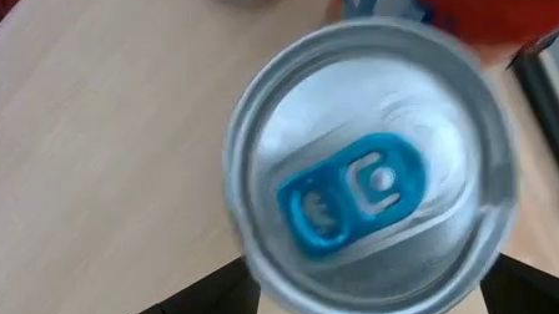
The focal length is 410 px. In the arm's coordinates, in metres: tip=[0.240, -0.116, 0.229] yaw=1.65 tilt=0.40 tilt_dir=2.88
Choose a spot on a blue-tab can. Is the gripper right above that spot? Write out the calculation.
Blue-tab can: pixel (372, 195)
Spot straight below the gripper: (376, 266)
Error right in the picture ≈ -0.008 m
Error up in the picture ≈ 0.019 m
Picture right, in the arm's axes = (cos(yaw), sin(yaw)) = (cos(1.65), sin(1.65)) = (-0.079, 0.997)
Picture up, in the arm's axes = (-sin(yaw), cos(yaw)) = (-0.997, -0.079)
Move = error right × picture right + error up × picture up = -0.008 × (-0.079, 0.997) + 0.019 × (-0.997, -0.079) = (-0.018, -0.009) m
New position = tip + move = (0.240, -0.116) + (-0.018, -0.009) = (0.222, -0.125) m
Length of the move = √((-0.018)² + (-0.009)²) = 0.02012 m
Lined up (within 0.02 m)? 0.02012 ≥ 0.02, so no
